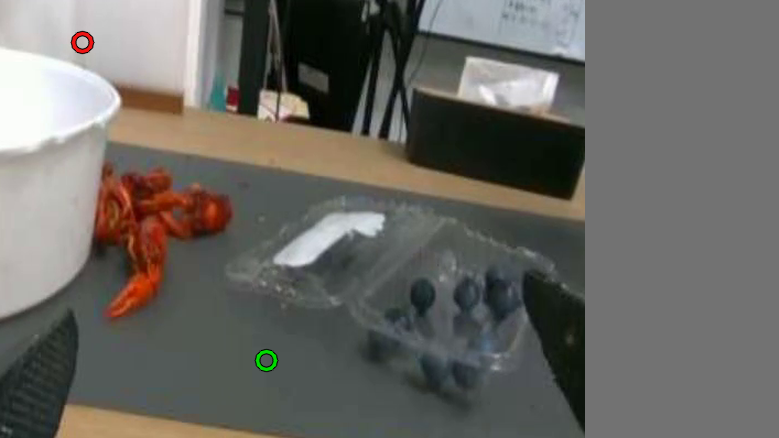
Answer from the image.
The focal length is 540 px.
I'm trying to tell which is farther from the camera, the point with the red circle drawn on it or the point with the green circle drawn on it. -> point with the red circle drawn on it
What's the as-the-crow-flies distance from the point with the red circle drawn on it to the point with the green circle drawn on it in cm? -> 59.6
